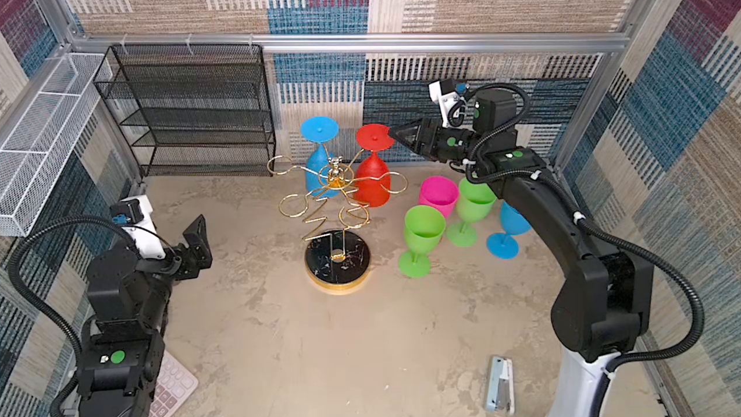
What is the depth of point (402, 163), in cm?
127.2
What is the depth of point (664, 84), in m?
0.869
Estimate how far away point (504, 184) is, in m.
0.667
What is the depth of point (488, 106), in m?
0.696
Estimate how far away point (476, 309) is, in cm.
95.8
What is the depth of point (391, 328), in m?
0.930
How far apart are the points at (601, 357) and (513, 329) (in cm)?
37.8
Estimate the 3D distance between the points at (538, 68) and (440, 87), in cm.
40.6
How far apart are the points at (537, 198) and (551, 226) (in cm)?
4.5
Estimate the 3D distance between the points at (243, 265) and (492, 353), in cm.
57.4
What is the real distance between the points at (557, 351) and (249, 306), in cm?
64.7
